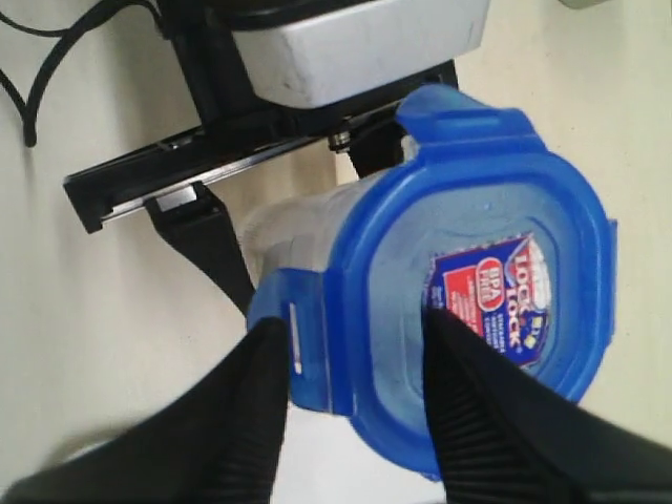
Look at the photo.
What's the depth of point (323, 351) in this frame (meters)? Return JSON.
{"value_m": 0.119}
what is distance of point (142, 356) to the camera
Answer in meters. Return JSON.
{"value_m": 0.261}
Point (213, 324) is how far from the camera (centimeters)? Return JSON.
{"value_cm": 27.8}
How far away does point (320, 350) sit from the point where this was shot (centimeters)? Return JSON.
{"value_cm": 12.0}
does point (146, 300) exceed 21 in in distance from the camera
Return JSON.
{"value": false}
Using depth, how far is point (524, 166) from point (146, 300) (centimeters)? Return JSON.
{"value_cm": 19.9}
